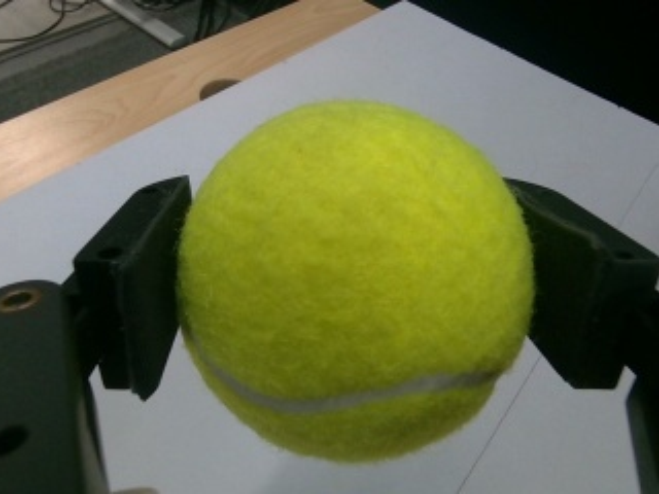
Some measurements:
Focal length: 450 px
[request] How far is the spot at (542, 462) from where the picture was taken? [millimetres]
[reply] 220 millimetres
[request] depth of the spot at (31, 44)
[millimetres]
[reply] 1553 millimetres
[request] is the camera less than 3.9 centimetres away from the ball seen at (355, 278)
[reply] no
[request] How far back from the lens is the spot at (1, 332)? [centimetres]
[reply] 6.4 centimetres
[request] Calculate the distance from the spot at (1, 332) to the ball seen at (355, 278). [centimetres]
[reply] 5.4 centimetres
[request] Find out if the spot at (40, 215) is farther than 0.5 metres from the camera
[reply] no
